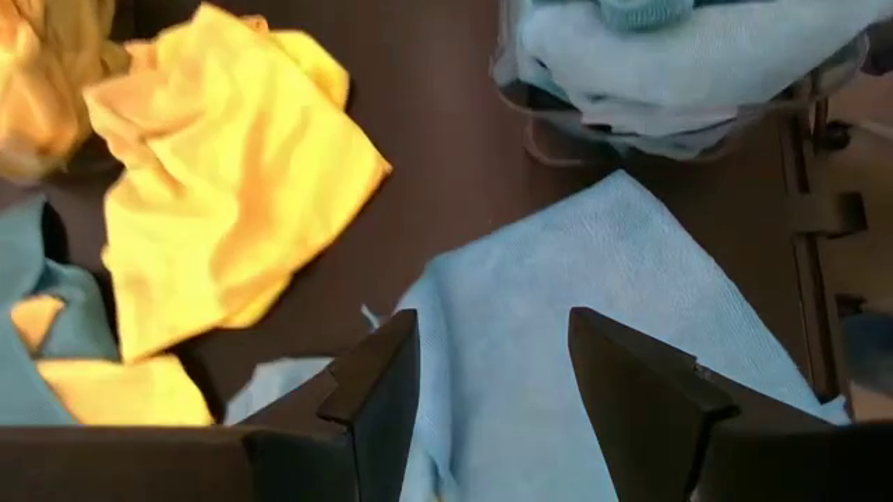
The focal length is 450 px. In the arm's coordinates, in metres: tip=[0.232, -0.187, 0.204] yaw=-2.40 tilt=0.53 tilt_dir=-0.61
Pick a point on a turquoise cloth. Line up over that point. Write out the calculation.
Turquoise cloth: at (32, 274)
Spot straight below the gripper: (505, 333)
Gap right in the picture ≈ -0.386 m
Gap up in the picture ≈ 0.047 m
Picture right, in the arm's axes = (cos(yaw), sin(yaw)) = (cos(-2.40), sin(-2.40)) = (-0.737, -0.675)
Picture up, in the arm's axes = (-sin(yaw), cos(yaw)) = (0.675, -0.737)
Move = gap right × picture right + gap up × picture up = -0.386 × (-0.737, -0.675) + 0.047 × (0.675, -0.737) = (0.316, 0.226) m
New position = tip + move = (0.232, -0.187) + (0.316, 0.226) = (0.548, 0.039) m
Distance to move = √(0.316² + 0.226²) = 0.388 m
Lined up to begin with (within 0.02 m)? 0.388 ≥ 0.02, so no
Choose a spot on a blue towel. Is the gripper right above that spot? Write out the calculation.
Blue towel: at (603, 253)
Spot straight below the gripper: (505, 333)
Gap right in the picture ≈ 0.066 m
Gap up in the picture ≈ 0.052 m
Picture right, in the arm's axes = (cos(yaw), sin(yaw)) = (cos(-2.40), sin(-2.40)) = (-0.737, -0.675)
Picture up, in the arm's axes = (-sin(yaw), cos(yaw)) = (0.675, -0.737)
Move = gap right × picture right + gap up × picture up = 0.066 × (-0.737, -0.675) + 0.052 × (0.675, -0.737) = (-0.014, -0.083) m
New position = tip + move = (0.232, -0.187) + (-0.014, -0.083) = (0.218, -0.270) m
Distance to move = √((-0.014)² + (-0.083)²) = 0.084 m
Lined up (within 0.02 m)? 0.084 ≥ 0.02, so no
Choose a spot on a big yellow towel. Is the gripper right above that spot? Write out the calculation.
Big yellow towel: at (256, 173)
Spot straight below the gripper: (505, 333)
Gap right in the picture ≈ -0.178 m
Gap up in the picture ≈ 0.115 m
Picture right, in the arm's axes = (cos(yaw), sin(yaw)) = (cos(-2.40), sin(-2.40)) = (-0.737, -0.675)
Picture up, in the arm's axes = (-sin(yaw), cos(yaw)) = (0.675, -0.737)
Move = gap right × picture right + gap up × picture up = -0.178 × (-0.737, -0.675) + 0.115 × (0.675, -0.737) = (0.209, 0.035) m
New position = tip + move = (0.232, -0.187) + (0.209, 0.035) = (0.441, -0.152) m
Distance to move = √(0.209² + 0.035²) = 0.212 m
Lined up (within 0.02 m)? 0.212 ≥ 0.02, so no
